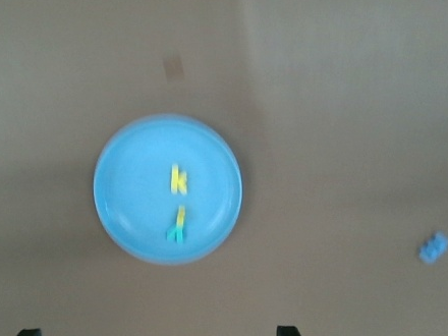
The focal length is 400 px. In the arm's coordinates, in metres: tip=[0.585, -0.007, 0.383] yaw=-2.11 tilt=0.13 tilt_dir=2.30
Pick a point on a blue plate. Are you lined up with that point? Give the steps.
Blue plate: pixel (132, 181)
Where the gripper would land: (189, 173)
Offset right in the picture ~ -0.078 m
Offset up in the picture ~ -0.010 m
Picture right, in the arm's axes = (cos(yaw), sin(yaw)) = (cos(-2.11), sin(-2.11)) = (-0.513, -0.858)
Picture up, in the arm's axes = (-sin(yaw), cos(yaw)) = (0.858, -0.513)
Move = offset right * picture right + offset up * picture up = -0.078 * (-0.513, -0.858) + (-0.010) * (0.858, -0.513) = (0.031, 0.072) m
Goal = tip + move = (0.585, -0.007) + (0.031, 0.072) = (0.616, 0.065) m
Distance to move = sqrt(0.031**2 + 0.072**2) = 0.078 m
Lined up (within 0.02 m)? 0.078 >= 0.02, so no
